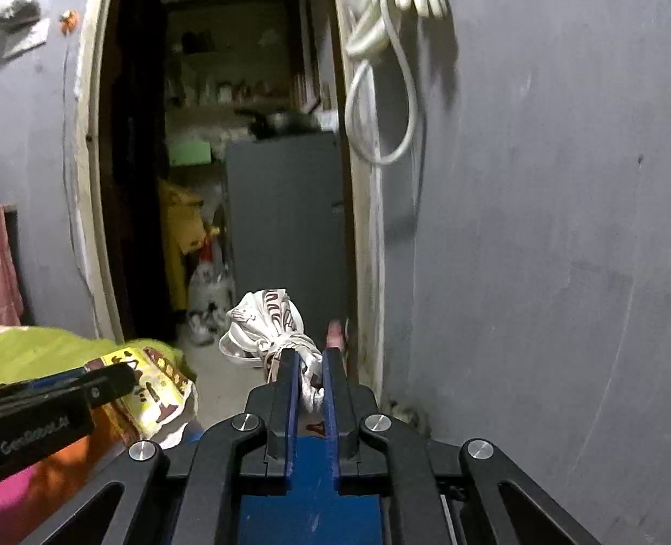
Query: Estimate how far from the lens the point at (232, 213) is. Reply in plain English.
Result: From the lens, the point at (232, 213) is about 1067 millimeters away.
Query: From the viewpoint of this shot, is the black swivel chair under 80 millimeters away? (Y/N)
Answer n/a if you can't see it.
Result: n/a
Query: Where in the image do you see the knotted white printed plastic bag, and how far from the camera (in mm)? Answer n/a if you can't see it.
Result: (269, 327), 154 millimeters
